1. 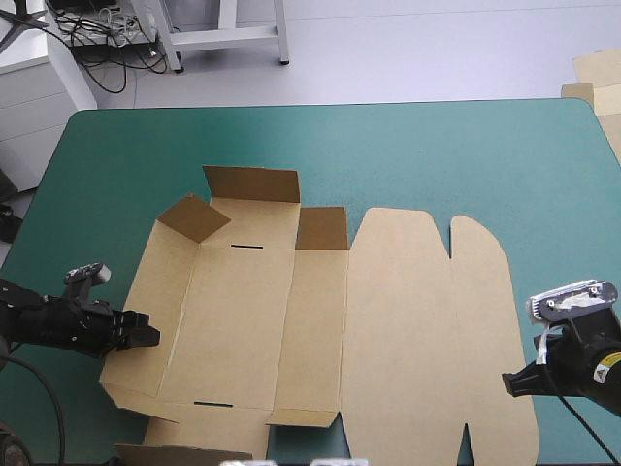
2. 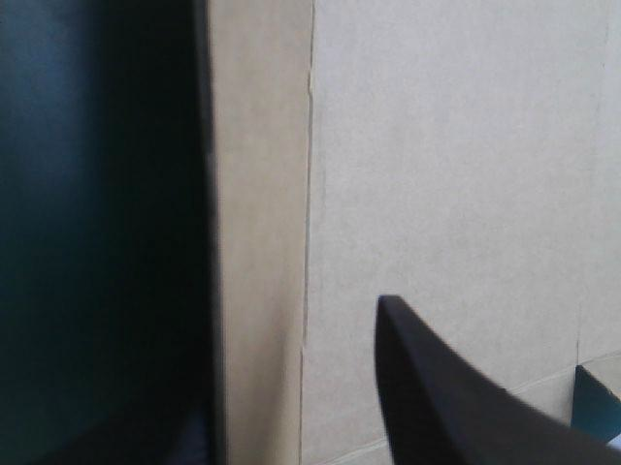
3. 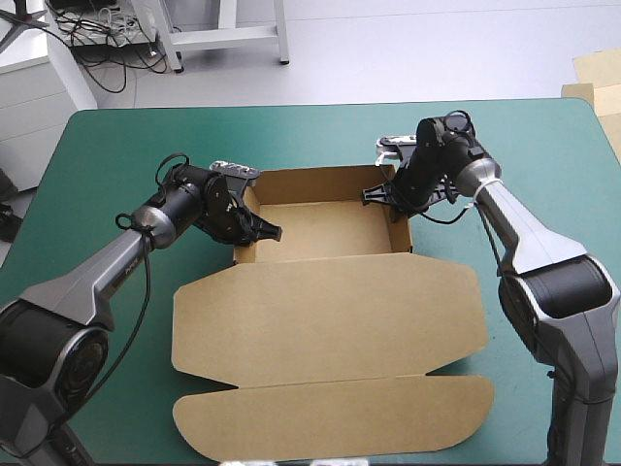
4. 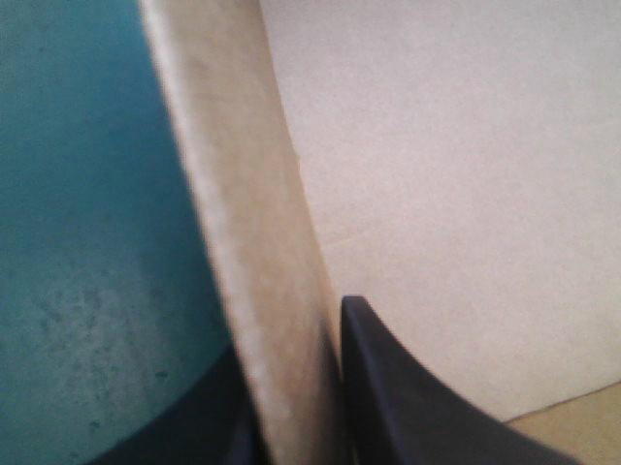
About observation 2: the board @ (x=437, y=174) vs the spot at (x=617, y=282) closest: The board @ (x=437, y=174)
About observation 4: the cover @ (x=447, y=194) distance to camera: 17.3 cm
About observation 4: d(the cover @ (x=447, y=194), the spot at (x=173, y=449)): 13.5 cm
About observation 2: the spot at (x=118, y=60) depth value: 14.1 cm
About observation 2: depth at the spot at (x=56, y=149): 13.6 cm
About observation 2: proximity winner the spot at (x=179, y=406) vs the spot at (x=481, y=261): The spot at (x=179, y=406)
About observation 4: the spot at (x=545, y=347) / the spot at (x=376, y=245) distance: 7.8 cm
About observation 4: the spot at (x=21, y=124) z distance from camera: 16.5 cm
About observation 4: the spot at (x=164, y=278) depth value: 17.3 cm
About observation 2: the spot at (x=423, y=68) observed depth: 20.9 cm
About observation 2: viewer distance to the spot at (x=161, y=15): 14.5 cm
